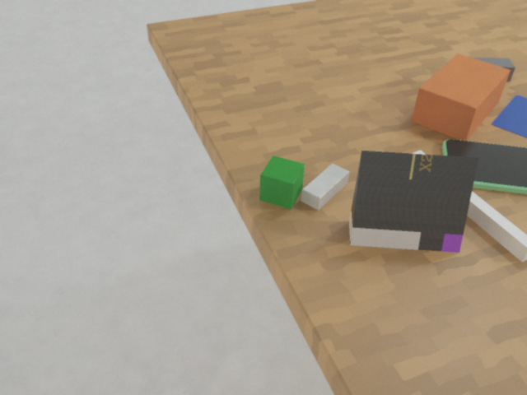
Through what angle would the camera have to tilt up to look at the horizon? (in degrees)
42
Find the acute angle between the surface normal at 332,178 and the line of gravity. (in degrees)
0
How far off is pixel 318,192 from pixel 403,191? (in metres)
0.08
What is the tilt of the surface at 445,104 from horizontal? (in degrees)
90
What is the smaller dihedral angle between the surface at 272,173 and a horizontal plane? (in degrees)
1
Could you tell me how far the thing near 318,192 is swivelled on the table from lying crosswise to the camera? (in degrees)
51
